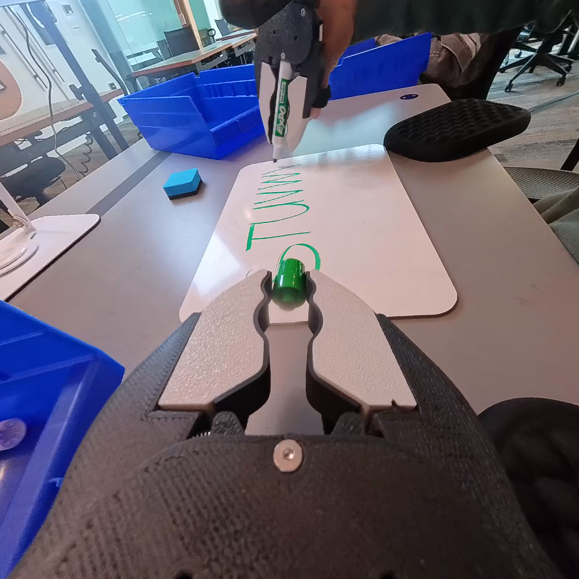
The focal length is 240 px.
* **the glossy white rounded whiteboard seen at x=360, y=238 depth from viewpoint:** 9.6 inches
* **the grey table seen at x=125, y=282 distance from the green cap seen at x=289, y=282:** 9.2 inches
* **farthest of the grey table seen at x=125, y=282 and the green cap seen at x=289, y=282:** the grey table
